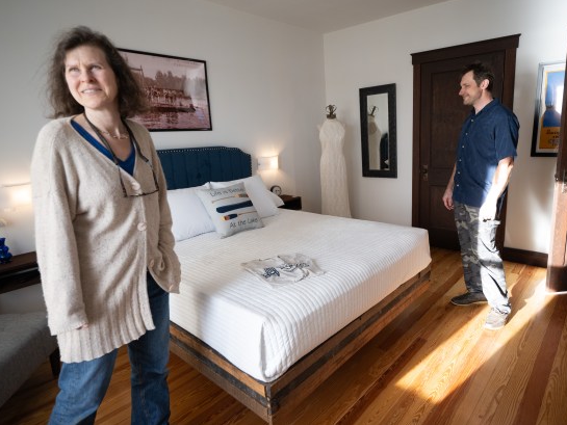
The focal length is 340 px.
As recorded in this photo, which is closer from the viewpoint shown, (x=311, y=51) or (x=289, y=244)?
(x=289, y=244)

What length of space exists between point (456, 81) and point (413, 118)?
56 centimetres

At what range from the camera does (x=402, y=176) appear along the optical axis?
413 cm

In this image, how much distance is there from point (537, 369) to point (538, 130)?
7.32 feet

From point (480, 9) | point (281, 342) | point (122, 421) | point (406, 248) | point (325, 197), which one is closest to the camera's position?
point (281, 342)

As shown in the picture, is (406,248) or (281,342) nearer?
(281,342)

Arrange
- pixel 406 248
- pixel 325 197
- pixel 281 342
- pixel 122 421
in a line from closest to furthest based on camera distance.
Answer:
pixel 281 342 < pixel 122 421 < pixel 406 248 < pixel 325 197

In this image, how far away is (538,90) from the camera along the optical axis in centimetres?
302

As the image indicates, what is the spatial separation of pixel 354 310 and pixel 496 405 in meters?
0.80

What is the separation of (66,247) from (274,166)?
309cm

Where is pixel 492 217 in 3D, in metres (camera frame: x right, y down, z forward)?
(1.33, 0.03, 2.14)

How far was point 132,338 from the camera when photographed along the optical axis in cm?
113

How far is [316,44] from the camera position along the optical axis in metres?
4.42

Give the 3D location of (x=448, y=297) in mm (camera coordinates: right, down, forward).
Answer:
(1321, 681, 2695)

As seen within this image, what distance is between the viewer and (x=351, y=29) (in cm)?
420

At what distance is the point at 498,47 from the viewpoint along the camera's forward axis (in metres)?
3.16

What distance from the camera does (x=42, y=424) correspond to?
168cm

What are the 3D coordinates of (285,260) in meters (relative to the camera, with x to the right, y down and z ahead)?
(0.01, 0.28, 1.95)

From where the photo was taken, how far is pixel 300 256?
1996 mm

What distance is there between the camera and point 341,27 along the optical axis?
13.9 feet

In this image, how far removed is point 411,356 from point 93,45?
217 centimetres

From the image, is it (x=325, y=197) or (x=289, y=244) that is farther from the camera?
(x=325, y=197)

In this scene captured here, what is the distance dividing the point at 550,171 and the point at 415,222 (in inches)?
54.8
